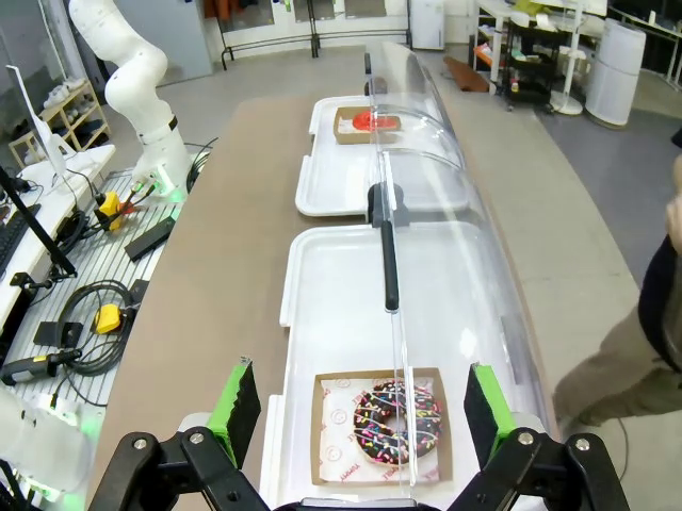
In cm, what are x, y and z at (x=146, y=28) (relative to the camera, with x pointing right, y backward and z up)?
(-209.7, -319.9, 253.2)

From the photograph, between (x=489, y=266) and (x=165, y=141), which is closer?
(x=489, y=266)

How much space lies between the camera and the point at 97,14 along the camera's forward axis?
622 millimetres

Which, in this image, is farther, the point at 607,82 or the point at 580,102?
the point at 580,102

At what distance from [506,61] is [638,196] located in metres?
1.429

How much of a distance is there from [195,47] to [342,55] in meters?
1.599

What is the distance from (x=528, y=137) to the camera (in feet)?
7.855

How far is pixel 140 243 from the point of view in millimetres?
868

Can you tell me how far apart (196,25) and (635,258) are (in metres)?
4.254

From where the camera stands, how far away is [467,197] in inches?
17.58

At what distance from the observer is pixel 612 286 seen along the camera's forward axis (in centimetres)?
151.0

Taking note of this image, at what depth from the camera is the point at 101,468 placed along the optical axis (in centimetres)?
38.9

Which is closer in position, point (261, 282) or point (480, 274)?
point (480, 274)

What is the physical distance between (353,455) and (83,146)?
142.52 inches

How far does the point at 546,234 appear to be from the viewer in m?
1.773

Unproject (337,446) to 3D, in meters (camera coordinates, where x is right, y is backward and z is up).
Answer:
(-0.006, -0.398, -0.203)

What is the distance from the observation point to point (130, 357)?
0.507 m

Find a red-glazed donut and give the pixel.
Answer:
[370, 122]
